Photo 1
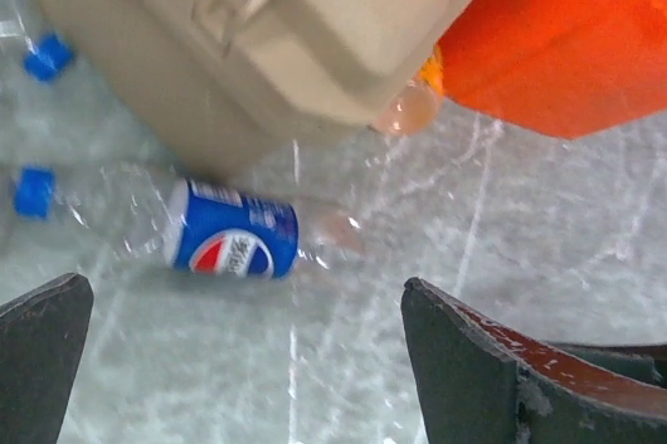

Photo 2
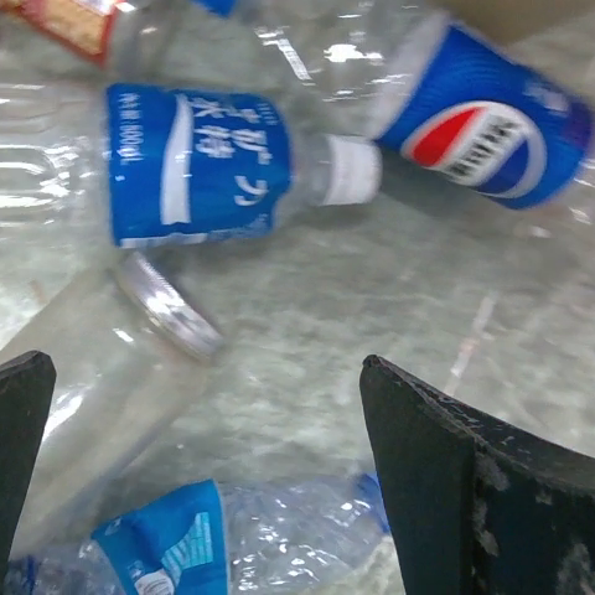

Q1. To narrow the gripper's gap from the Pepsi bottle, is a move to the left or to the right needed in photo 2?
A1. right

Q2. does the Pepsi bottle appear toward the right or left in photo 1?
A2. left

